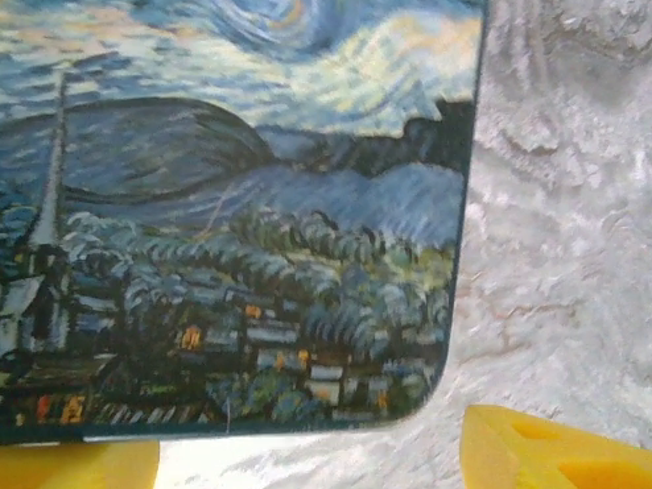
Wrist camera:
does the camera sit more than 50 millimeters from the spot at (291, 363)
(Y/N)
Y
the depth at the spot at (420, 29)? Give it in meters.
0.094 meters
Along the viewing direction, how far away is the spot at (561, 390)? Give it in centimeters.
25.3 centimeters
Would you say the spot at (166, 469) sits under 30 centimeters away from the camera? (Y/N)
Y
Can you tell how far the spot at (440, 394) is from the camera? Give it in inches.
8.2 inches
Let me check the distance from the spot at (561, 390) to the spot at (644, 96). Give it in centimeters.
17.1 centimeters
